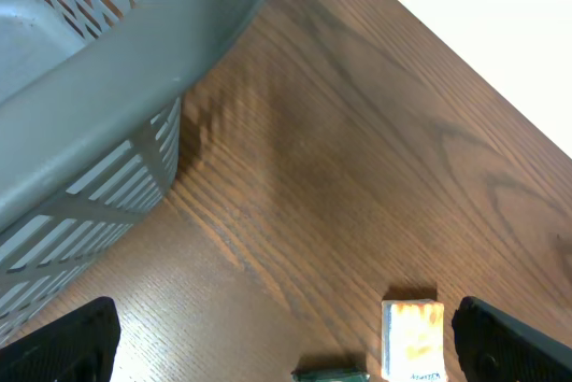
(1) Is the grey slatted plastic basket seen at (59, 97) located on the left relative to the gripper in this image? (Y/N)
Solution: Y
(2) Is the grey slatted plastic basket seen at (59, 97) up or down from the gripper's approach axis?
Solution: up
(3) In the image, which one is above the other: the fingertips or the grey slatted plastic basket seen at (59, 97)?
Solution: the grey slatted plastic basket seen at (59, 97)
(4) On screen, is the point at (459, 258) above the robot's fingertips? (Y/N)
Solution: Y
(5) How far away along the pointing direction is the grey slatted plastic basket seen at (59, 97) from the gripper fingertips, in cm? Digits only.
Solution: 1.2
